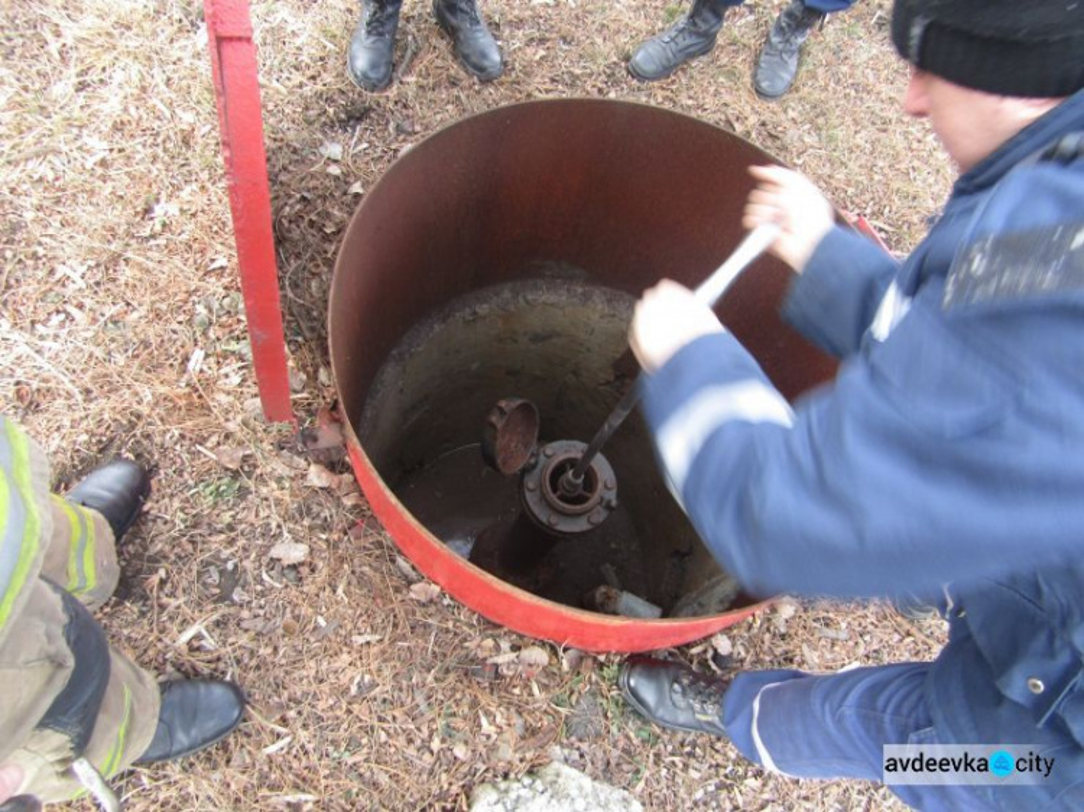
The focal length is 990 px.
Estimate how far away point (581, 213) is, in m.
2.35
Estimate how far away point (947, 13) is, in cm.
122.5
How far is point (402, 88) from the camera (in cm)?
242.5
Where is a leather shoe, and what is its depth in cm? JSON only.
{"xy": [674, 695], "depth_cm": 194.8}
